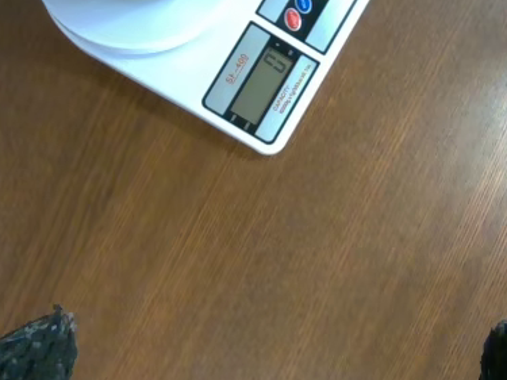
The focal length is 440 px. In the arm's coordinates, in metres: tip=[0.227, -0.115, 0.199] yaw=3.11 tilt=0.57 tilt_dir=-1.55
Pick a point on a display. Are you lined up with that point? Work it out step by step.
Display: pixel (265, 79)
Where the gripper would land: (293, 271)
Offset right in the image ≈ -0.020 m
Offset up in the image ≈ 0.130 m
Image right, in the arm's axes = (cos(yaw), sin(yaw)) = (cos(3.11), sin(3.11)) = (-1.000, 0.032)
Image up, in the arm's axes = (-sin(yaw), cos(yaw)) = (-0.032, -1.000)
Move = offset right · image right + offset up · image up = -0.020 · (-1.000, 0.032) + 0.130 · (-0.032, -1.000) = (0.016, -0.131) m
New position = tip + move = (0.227, -0.115) + (0.016, -0.131) = (0.243, -0.246) m
Length of the move = √(0.016² + (-0.131)²) = 0.132 m
Lined up (within 0.02 m)? 0.132 ≥ 0.02, so no
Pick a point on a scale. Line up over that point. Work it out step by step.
Scale: pixel (223, 26)
Where the gripper would land: (293, 271)
Offset right in the image ≈ -0.048 m
Offset up in the image ≈ 0.165 m
Image right, in the arm's axes = (cos(yaw), sin(yaw)) = (cos(3.11), sin(3.11)) = (-1.000, 0.032)
Image up, in the arm's axes = (-sin(yaw), cos(yaw)) = (-0.032, -1.000)
Move = offset right · image right + offset up · image up = -0.048 · (-1.000, 0.032) + 0.165 · (-0.032, -1.000) = (0.043, -0.167) m
New position = tip + move = (0.227, -0.115) + (0.043, -0.167) = (0.270, -0.282) m
Length of the move = √(0.043² + (-0.167)²) = 0.172 m
Lined up already (within 0.02 m)? 0.172 ≥ 0.02, so no
